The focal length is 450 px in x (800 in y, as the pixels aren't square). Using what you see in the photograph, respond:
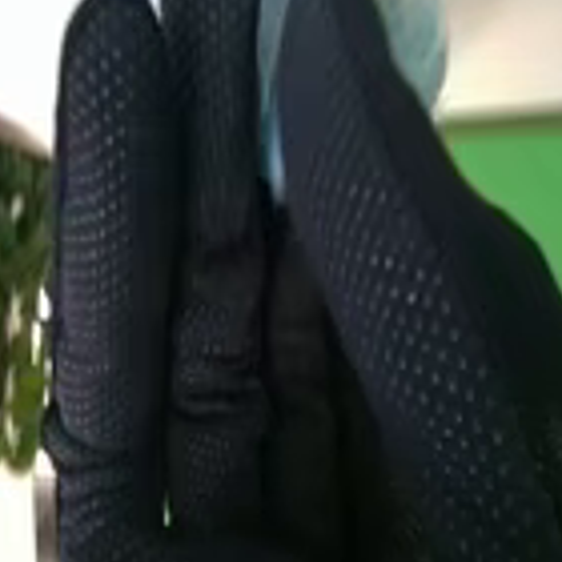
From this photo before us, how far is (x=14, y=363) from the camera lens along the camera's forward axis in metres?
2.548

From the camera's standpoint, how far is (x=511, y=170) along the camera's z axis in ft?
3.630

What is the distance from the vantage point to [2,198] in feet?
8.197

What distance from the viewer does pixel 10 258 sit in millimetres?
2512

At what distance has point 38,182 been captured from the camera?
2.573 metres

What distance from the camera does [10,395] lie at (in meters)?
2.537

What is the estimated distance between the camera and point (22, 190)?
253.9 cm

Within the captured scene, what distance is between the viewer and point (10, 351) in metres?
2.527

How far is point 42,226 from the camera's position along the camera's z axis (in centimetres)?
258.1
